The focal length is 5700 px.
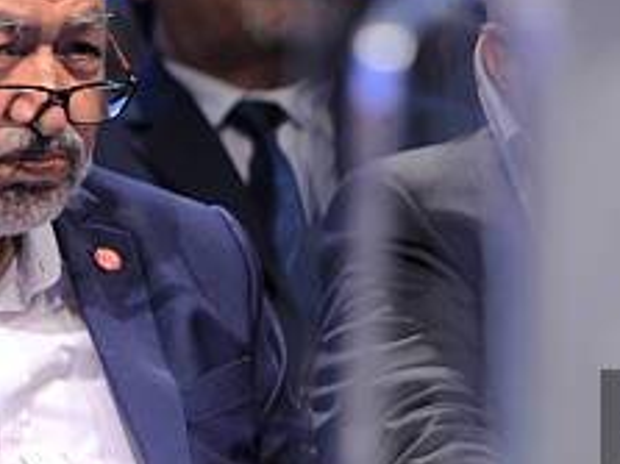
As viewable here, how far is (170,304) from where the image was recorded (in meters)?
5.32

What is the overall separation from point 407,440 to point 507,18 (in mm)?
349

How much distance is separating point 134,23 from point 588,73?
4.49ft

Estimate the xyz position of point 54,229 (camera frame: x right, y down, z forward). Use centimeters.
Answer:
(-24, 0, 535)

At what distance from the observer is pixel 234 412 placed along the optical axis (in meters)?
5.26

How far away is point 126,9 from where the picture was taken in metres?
5.68

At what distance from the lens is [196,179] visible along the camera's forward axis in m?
5.67

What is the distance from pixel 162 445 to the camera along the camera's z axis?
5140mm

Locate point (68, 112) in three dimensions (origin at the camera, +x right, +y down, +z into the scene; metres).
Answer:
(-0.22, -0.11, 5.15)

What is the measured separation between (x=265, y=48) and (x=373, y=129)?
1145 mm

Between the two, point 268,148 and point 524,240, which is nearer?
point 524,240

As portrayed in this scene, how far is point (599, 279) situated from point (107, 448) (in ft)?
3.03

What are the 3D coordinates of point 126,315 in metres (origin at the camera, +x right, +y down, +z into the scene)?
(-0.17, 0.08, 5.29)

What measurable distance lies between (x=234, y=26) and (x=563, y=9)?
144 cm

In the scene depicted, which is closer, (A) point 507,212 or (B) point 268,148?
(A) point 507,212

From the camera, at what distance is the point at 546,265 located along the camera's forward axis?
439 cm

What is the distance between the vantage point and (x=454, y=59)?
14.7ft

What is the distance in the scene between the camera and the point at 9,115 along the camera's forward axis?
515 centimetres

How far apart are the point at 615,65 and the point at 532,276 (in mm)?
177

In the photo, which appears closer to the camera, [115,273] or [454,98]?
[454,98]

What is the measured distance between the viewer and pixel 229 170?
18.6 ft
